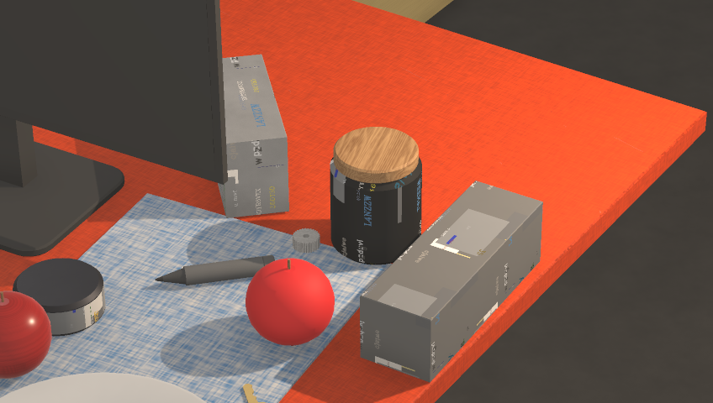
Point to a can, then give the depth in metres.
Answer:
[65,293], 2.089 metres

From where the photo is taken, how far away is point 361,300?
2.03 m

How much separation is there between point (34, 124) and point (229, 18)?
1.441 feet

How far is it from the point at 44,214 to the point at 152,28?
27.6cm

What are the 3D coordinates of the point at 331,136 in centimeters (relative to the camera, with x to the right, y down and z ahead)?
(-2.6, -6.9, 238.4)

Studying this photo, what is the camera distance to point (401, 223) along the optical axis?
2.16 m

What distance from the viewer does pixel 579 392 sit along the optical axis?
3055 mm

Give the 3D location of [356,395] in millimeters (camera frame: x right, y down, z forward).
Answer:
(0, 175, 2020)

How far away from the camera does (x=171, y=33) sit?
6.768 feet

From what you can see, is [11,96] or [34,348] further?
[11,96]

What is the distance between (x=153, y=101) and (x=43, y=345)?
0.862 feet

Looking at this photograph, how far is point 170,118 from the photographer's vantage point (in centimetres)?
211.9

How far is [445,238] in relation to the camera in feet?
6.89

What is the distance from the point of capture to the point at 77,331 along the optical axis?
2090 millimetres

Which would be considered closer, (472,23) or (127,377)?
(127,377)

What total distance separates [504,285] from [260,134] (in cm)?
29.0

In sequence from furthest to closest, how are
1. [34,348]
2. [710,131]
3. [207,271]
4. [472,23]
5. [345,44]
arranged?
[472,23] → [710,131] → [345,44] → [207,271] → [34,348]

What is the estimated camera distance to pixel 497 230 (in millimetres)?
2111
